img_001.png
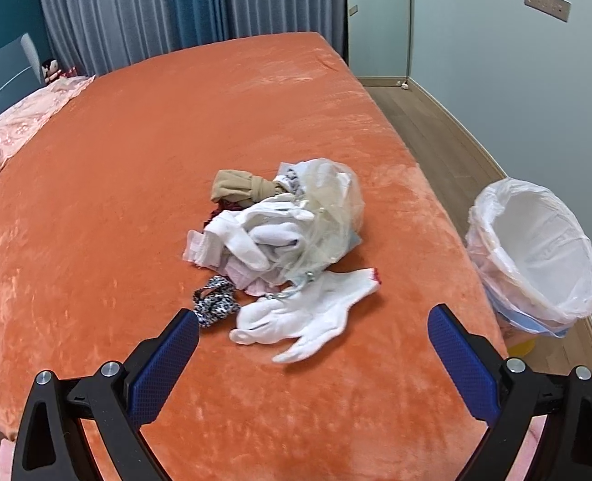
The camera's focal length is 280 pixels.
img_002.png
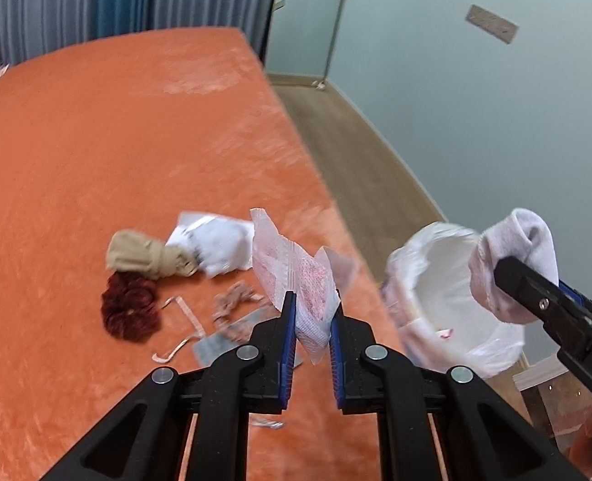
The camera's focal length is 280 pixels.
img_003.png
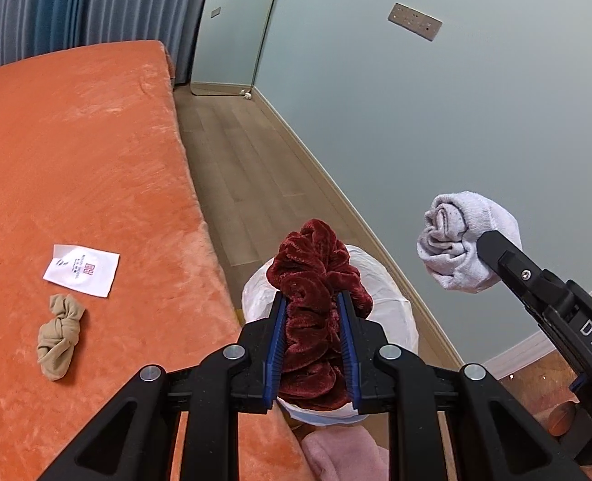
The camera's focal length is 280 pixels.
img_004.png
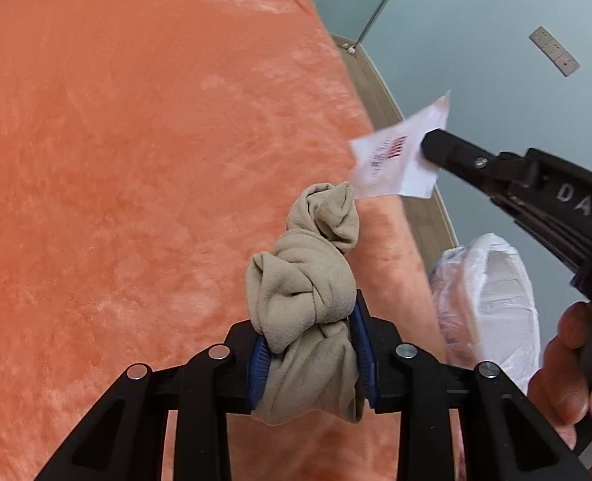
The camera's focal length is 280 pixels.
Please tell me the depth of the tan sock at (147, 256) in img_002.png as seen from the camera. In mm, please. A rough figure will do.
approx. 277 mm

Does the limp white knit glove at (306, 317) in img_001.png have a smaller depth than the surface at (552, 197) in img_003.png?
yes

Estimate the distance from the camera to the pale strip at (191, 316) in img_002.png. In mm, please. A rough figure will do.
approx. 293 mm

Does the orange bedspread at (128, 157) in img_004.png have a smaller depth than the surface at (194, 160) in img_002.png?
yes

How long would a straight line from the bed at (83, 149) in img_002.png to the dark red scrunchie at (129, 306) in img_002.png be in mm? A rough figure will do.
approx. 377 mm

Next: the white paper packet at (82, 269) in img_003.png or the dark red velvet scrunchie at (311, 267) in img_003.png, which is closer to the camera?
the dark red velvet scrunchie

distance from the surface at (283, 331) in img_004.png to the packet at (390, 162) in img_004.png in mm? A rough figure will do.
approx. 117 mm

